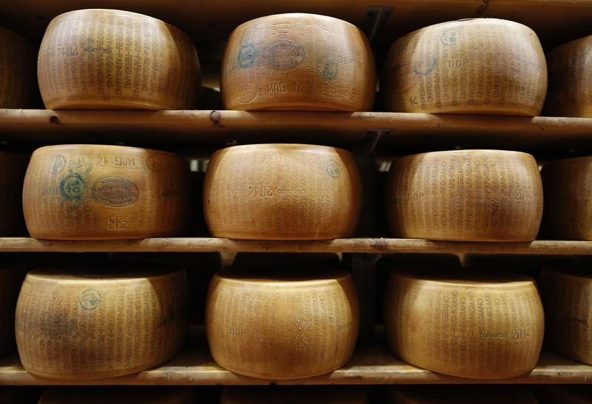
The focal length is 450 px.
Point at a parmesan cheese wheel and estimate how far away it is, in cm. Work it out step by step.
Pixel: (99, 320)
Opposite edges: (16, 331), (186, 310)
Apparent size = sqrt((186 - 16)**2 + (331 - 310)**2) = 171 px
Real size ~ 43.0 cm
Depth = focal length * real size / apparent size = 450 * 43.0 / 171 = 113.2 cm
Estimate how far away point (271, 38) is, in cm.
113.4
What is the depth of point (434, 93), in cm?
117.0
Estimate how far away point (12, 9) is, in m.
1.256
